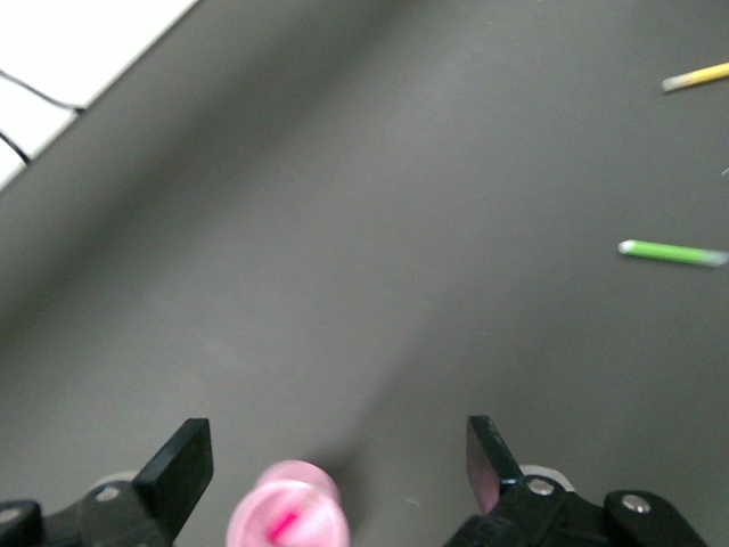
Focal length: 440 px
Should you shift left or right to be lined up with the pink marker at pixel (292, 509)? Answer: left
As the gripper's camera sees it, which way, up or down, to aim at the pink marker at pixel (292, 509)? Answer: down
